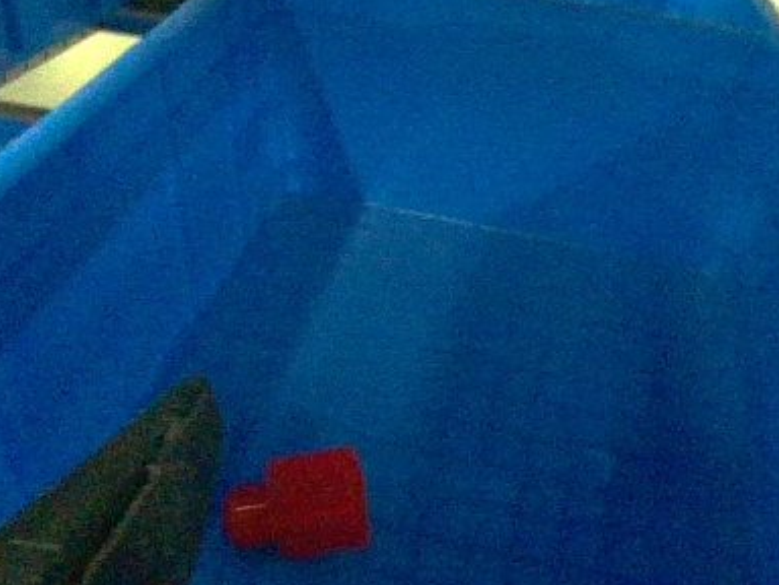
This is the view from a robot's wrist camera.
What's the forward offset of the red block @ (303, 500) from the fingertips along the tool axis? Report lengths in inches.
6.4 inches.
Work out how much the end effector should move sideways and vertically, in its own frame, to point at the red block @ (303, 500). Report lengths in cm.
Left 7.3 centimeters and down 20.0 centimeters.
